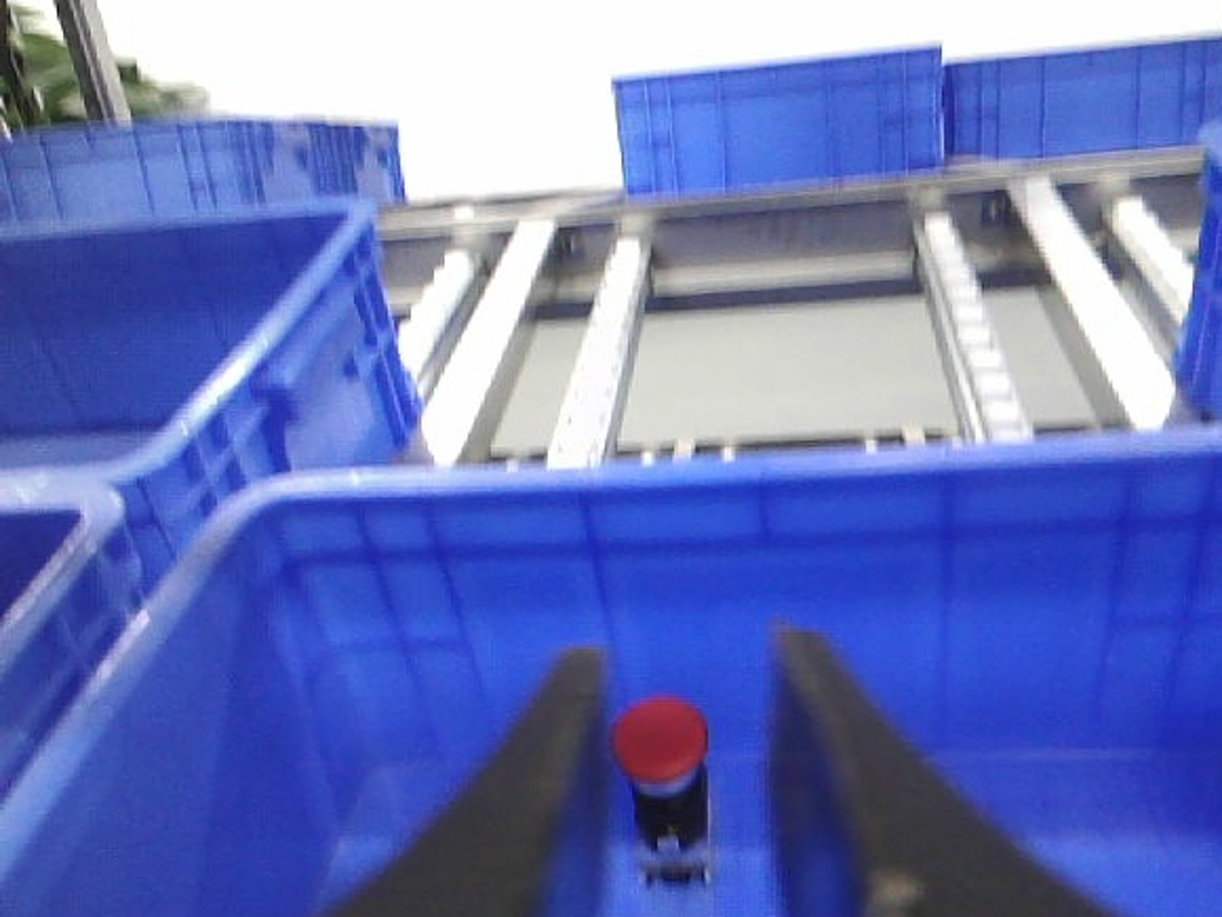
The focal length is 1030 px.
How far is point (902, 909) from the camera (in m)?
0.07
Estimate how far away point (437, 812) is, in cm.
8.0
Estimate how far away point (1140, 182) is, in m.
1.00
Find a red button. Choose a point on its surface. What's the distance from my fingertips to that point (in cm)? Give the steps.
Where the fingertips would meet: at (694, 716), depth ≈ 11.7 cm
Red button: at (662, 730), depth ≈ 40.6 cm
Forward = object depth - fingertip depth = 40.6 - 11.7 = 28.9 cm
Right of the fingertips ≈ -0.5 cm
Down from the fingertips ≈ 8.5 cm
Distance = √(forward² + right² + down²) = √(28.9² + (-0.5)² + 8.5²) = 30.1 cm
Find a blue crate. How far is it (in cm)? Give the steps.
Position in the image: (831, 119)
Opposite edges: (621, 141), (937, 109)
Span in pixels = √((937 - 621)² + (141 - 109)²) = 318 px
Physical span ≈ 42.4 cm
Distance from the camera = focal length × physical span / span in pixels = 1030 × 42.4 / 318 = 137.3 cm
